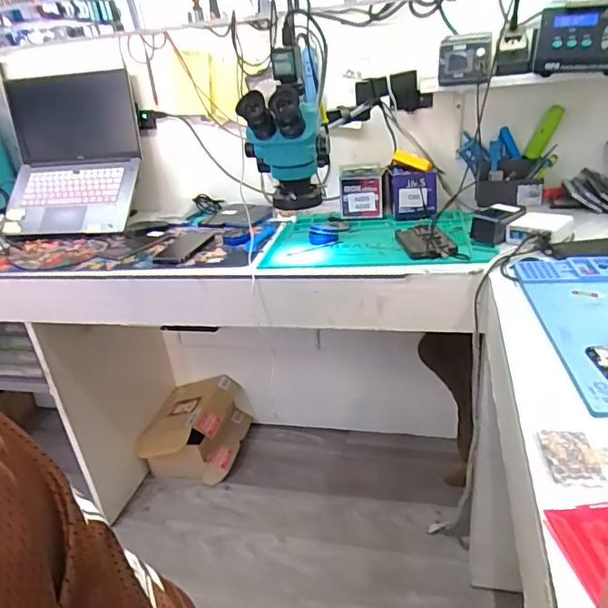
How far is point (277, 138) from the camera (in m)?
0.81
